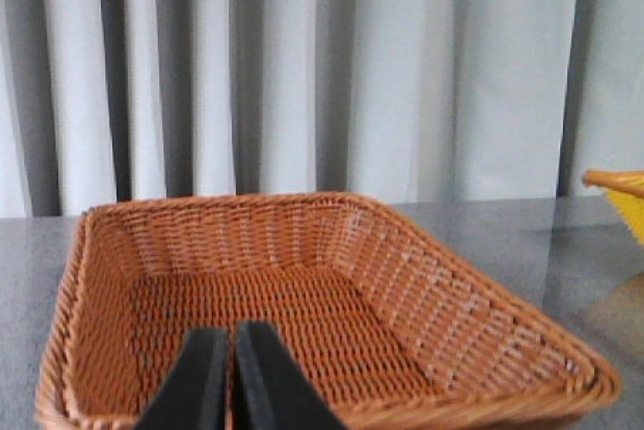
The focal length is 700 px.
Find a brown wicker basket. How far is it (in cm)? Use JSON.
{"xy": [454, 315], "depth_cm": 40.1}
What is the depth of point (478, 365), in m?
0.365
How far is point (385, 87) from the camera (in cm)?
77.8
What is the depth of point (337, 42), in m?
0.776
